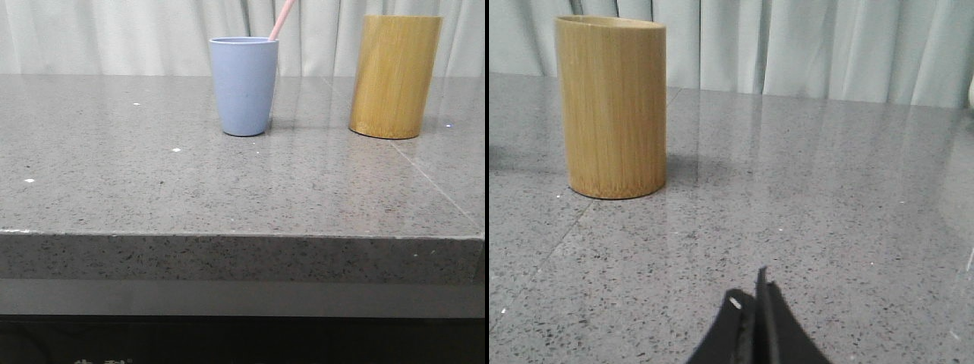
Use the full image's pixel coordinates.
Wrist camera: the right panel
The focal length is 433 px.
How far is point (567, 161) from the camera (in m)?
0.352
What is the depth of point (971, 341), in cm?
23.1
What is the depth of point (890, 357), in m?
0.216
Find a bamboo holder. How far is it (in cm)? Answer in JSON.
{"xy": [612, 105], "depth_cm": 31.6}
